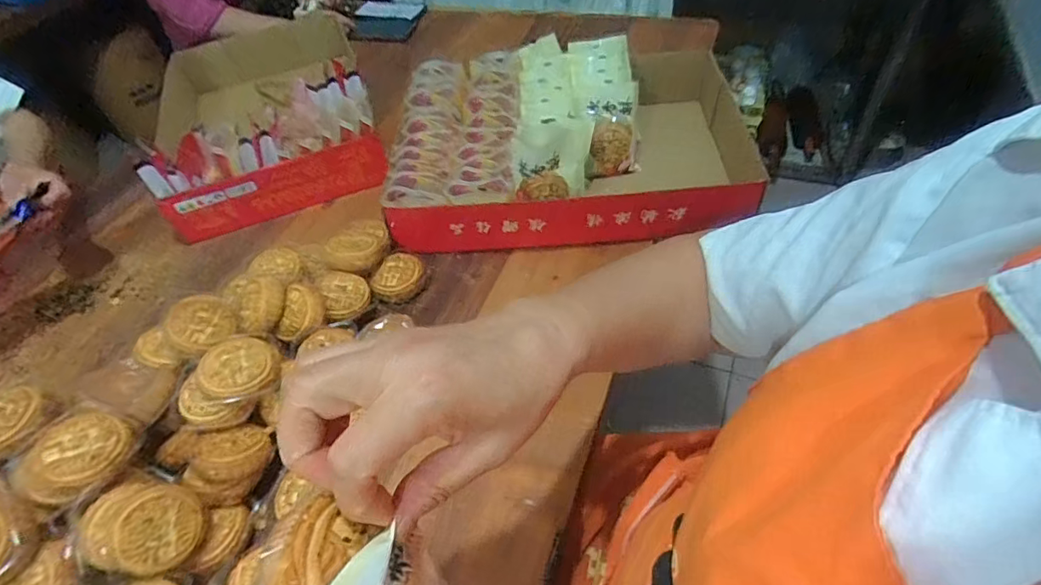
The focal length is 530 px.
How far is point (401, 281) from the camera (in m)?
0.652
